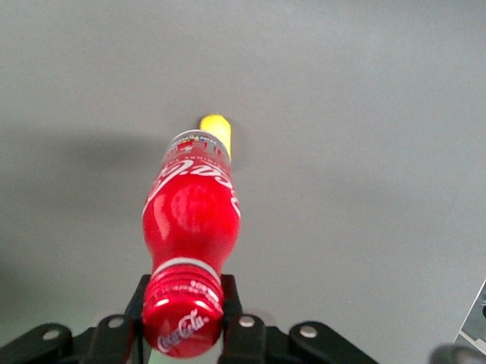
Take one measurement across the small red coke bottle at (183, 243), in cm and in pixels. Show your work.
Real size: about 4.1 cm
Edges: (146, 243), (235, 243)
Apparent size = 235 - 146 = 89 px
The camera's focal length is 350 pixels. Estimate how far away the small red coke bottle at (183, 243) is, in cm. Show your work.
Distance from the camera = focal length * real size / apparent size = 350 * 4.1 / 89 = 16.1 cm
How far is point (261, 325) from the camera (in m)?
0.11
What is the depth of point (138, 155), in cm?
53.4
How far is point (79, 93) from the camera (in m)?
0.50
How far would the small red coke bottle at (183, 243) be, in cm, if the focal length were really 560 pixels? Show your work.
Distance from the camera = focal length * real size / apparent size = 560 * 4.1 / 89 = 25.8 cm
